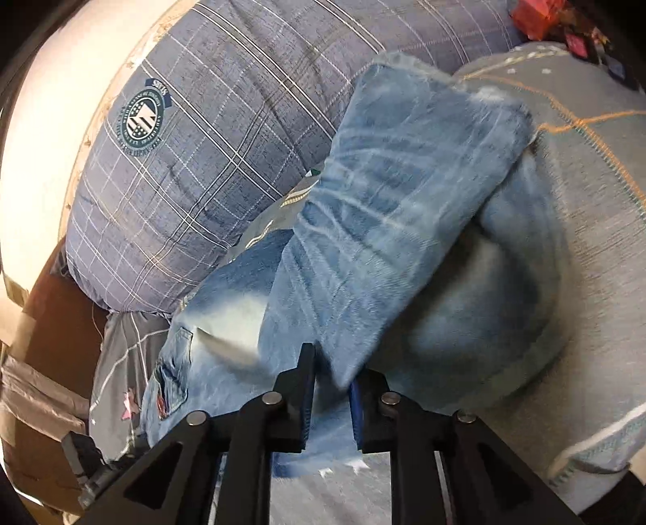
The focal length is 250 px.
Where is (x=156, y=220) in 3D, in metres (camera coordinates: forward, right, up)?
(0.408, -0.344, 0.126)

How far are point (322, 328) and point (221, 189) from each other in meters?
0.383

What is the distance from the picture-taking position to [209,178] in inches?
14.79

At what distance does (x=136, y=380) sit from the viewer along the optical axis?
1.300 feet

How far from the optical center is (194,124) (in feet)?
1.032

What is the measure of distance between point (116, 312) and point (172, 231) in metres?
0.392

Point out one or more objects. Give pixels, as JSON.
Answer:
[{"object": "pale wall", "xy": [44, 105]}]

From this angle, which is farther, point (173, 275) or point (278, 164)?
point (173, 275)

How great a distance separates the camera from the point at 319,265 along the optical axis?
0.422ft

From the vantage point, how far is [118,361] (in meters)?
0.429

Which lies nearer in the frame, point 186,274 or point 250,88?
point 250,88

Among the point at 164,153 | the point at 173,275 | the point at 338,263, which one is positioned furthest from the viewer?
the point at 173,275

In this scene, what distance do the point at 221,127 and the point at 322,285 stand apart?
37.0 cm

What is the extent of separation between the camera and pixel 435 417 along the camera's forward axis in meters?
0.066

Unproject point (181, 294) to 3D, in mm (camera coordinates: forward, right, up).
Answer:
(534, -353, -28)

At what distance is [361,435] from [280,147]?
41.2 centimetres

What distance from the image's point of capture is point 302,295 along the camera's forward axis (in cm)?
13.5

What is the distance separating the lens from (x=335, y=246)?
4.83 inches
